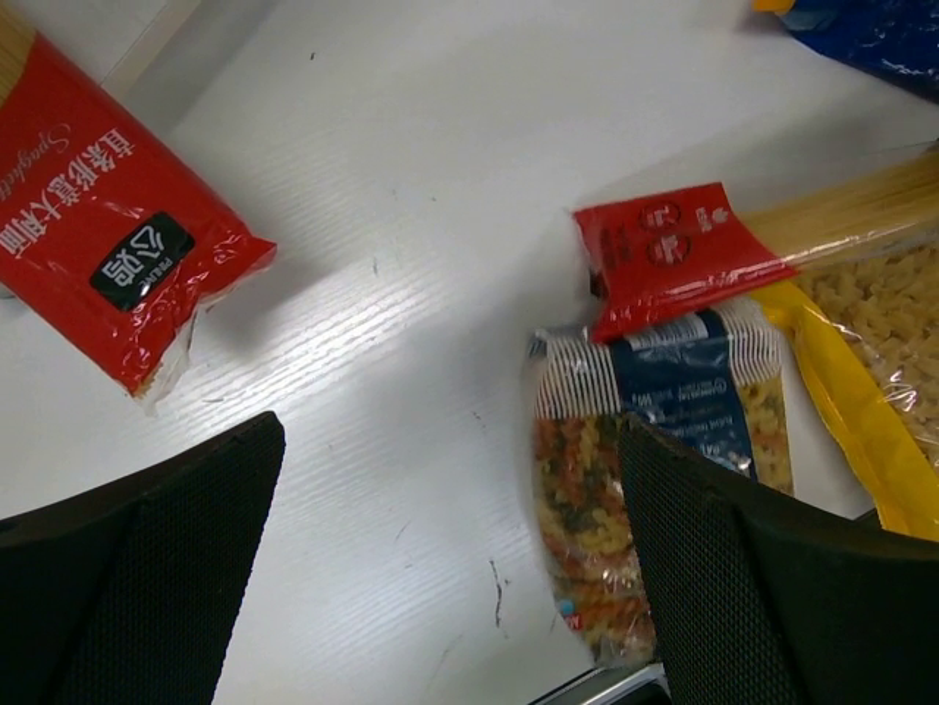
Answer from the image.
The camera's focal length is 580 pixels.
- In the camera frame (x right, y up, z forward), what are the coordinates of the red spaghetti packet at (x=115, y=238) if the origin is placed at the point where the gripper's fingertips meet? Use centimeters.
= -13.0, 6.3, 7.0
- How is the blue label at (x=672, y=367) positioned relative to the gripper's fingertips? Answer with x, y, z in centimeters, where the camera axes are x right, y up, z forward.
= 10.5, 1.2, 13.0
